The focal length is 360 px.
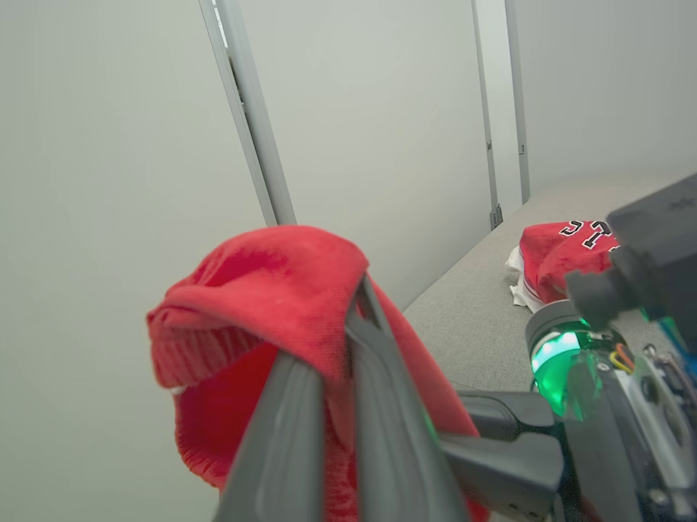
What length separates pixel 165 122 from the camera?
1.768ft

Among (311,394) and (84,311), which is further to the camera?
(84,311)

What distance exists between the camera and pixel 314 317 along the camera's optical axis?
0.254ft

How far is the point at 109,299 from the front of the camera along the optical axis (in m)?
0.50

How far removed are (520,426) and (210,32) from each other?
69.4cm

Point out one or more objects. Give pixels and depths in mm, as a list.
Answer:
- crumpled red garment (556, 254): 457 mm

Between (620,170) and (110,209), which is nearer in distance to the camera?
(110,209)

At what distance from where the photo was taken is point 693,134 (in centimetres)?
90.3

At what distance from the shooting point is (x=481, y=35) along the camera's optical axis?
1224 mm

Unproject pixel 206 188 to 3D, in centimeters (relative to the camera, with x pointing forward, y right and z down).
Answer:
(59.9, -24.0, -12.4)

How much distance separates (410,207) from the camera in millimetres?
1083

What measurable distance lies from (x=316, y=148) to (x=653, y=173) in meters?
0.97

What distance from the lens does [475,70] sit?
134.5cm

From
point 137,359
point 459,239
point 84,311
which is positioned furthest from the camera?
point 459,239

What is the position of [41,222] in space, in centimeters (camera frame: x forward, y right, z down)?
(43.5, -38.6, -4.8)

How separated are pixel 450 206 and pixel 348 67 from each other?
0.64 m

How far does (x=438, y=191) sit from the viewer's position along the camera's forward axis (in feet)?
3.97

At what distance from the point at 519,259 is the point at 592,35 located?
2.892ft
